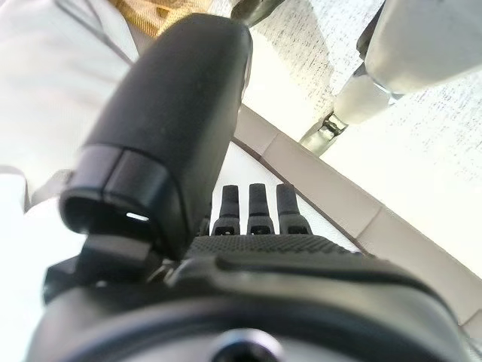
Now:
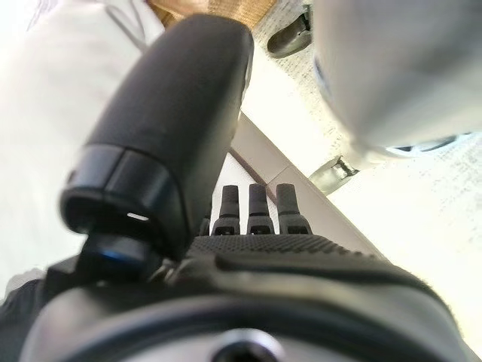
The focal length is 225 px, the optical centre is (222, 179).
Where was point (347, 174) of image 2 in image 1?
[334, 134]
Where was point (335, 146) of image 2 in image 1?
[317, 109]
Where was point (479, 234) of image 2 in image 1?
[463, 168]
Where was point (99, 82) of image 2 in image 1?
[64, 80]
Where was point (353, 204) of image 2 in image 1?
[342, 161]
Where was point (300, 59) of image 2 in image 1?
[267, 26]
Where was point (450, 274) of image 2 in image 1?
[442, 210]
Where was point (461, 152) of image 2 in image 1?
[435, 92]
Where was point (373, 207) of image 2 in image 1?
[361, 160]
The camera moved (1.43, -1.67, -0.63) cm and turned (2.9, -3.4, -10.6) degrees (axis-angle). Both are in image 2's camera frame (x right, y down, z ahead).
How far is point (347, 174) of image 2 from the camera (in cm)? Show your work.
Match in image 1: (334, 134)
Lens distortion: small
Without the rotation = (334, 134) rotated by (-2.9, 3.4, 10.6) degrees = (356, 167)
Disparity in x = 356 - 347 = 9 px, too small to triangulate
Depth ≈ 54.2 cm
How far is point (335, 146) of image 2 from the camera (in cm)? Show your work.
Match in image 1: (317, 109)
Lens distortion: small
Without the rotation = (317, 109) rotated by (-2.9, 3.4, 10.6) degrees = (342, 140)
Disparity in x = 342 - 335 = 7 px, too small to triangulate
Depth ≈ 58.3 cm
